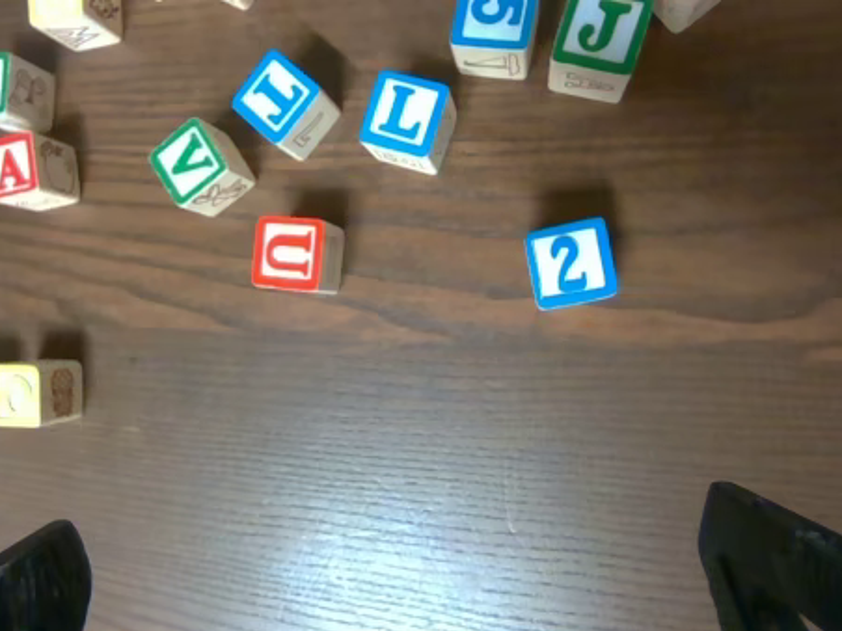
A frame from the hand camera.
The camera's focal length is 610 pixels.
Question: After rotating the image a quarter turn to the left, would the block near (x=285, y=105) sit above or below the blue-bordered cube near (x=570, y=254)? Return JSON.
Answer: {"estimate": "below"}

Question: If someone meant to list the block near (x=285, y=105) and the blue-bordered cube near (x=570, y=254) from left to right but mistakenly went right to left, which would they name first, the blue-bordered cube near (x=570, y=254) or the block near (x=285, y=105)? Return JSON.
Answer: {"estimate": "the blue-bordered cube"}

